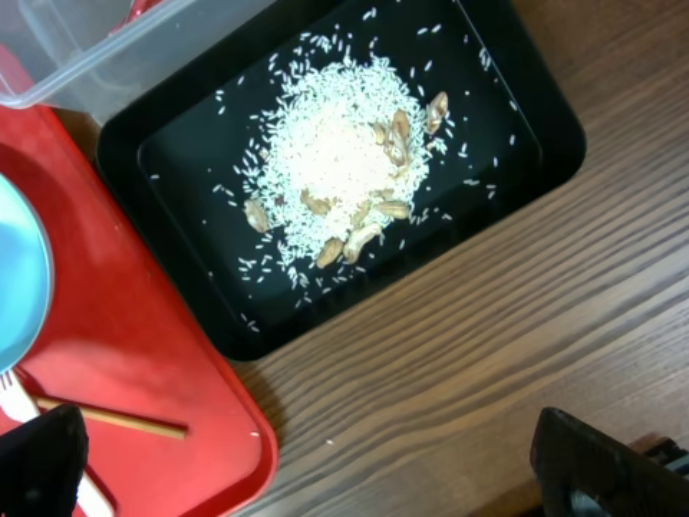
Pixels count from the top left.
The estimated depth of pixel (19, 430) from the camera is 74 millimetres.
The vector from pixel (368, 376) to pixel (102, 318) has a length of 210 millimetres.
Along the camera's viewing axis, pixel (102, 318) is 347 millimetres out.
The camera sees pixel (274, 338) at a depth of 341 millimetres.
